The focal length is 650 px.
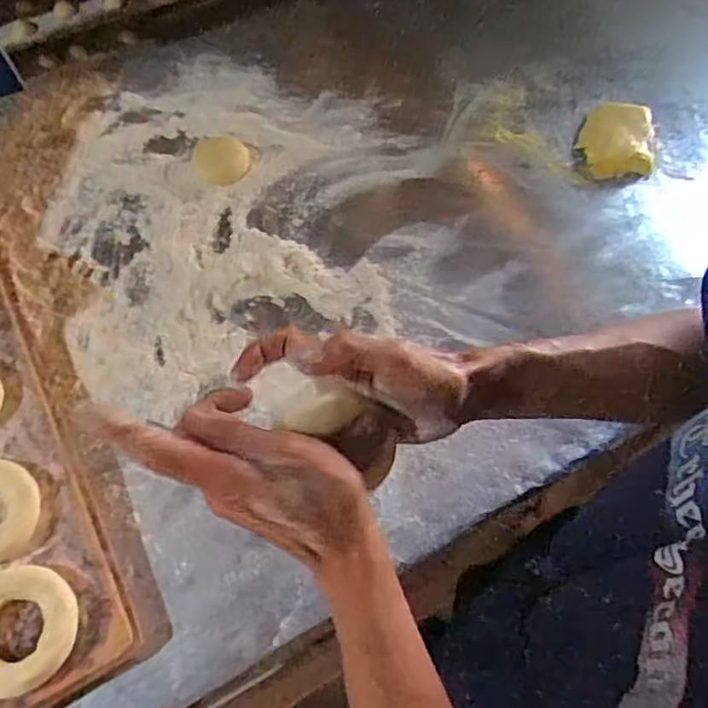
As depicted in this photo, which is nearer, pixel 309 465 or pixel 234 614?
pixel 309 465

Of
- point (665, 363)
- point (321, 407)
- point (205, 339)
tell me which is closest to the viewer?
point (321, 407)

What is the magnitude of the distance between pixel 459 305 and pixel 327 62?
17.51 inches

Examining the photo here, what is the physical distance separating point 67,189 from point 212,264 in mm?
180

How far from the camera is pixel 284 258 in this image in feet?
1.990

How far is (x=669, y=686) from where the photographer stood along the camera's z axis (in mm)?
234

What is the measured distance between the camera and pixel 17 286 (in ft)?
1.924

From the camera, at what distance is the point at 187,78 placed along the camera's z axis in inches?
28.31

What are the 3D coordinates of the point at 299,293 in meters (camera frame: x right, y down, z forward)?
(-0.050, -0.055, 0.594)

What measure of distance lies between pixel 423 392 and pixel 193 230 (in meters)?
0.355

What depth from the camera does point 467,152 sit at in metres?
0.675

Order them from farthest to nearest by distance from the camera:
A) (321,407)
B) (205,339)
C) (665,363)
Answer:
(205,339) > (665,363) > (321,407)

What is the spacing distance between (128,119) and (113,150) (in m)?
0.048

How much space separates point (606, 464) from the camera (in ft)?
1.653

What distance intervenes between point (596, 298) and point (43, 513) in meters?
0.488

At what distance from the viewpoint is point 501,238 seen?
0.625 m

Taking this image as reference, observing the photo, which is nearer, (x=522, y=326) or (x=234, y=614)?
(x=234, y=614)

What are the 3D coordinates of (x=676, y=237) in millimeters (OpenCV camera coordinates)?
(1078, -390, 2170)

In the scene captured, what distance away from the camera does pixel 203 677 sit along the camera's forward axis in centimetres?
44.0

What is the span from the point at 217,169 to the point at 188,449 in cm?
41.7

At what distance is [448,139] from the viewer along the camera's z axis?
0.685 meters

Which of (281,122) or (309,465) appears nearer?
(309,465)

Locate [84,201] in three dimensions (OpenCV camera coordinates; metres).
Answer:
(-0.265, -0.150, 0.639)
